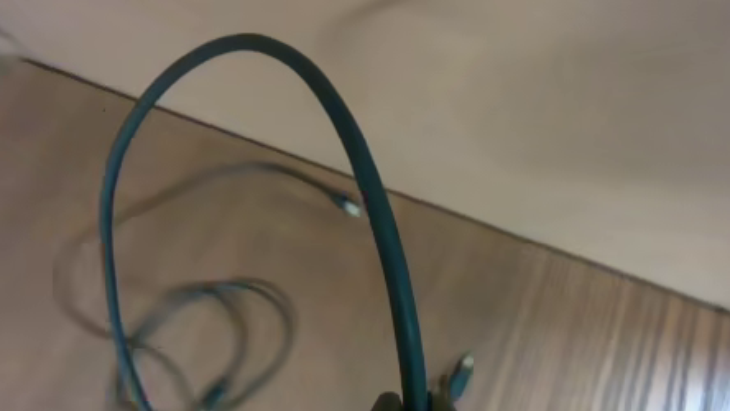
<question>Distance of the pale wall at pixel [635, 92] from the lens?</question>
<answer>214 millimeters</answer>
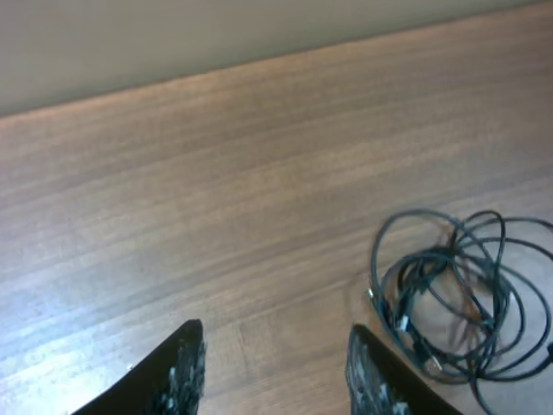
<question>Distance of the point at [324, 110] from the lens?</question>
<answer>427 millimeters</answer>
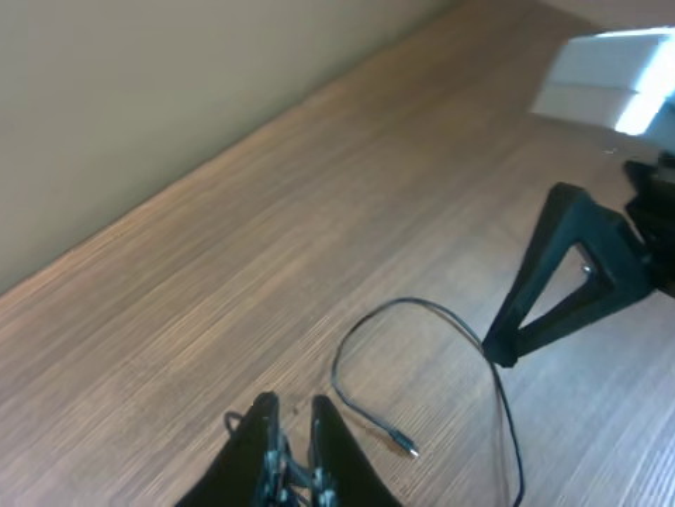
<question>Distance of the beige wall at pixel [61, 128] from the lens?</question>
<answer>370 millimeters</answer>
